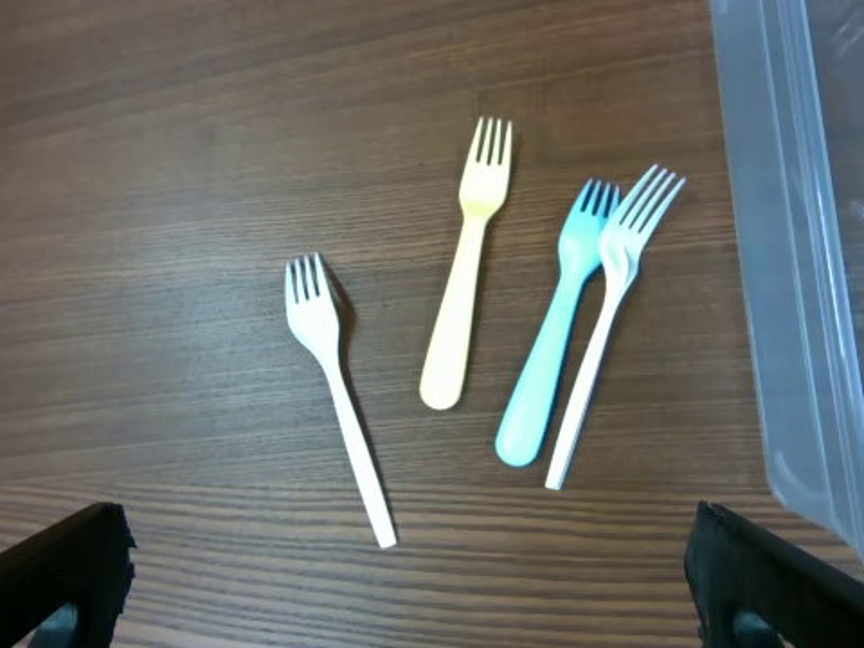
<question>how far the blue fork near (x=531, y=398) from gripper fingers
I need it in millimeters. Spell it out.</question>
<answer>two hundred eighteen millimetres</answer>
<question>Figure out the three-component gripper-frame offset to the yellow plastic fork near (x=488, y=161). I need it in millimeters. Spell it out.</question>
<answer>forty-three millimetres to the right; eleven millimetres up; two hundred sixty-two millimetres forward</answer>
<question>Depth reading at the thin white fork near (x=632, y=224)? I need it in millimeters. Spell it out.</question>
<answer>three hundred two millimetres</answer>
<question>Right or left: which way to slide the gripper toward the thin white fork near (x=632, y=224)?</question>
<answer>right</answer>
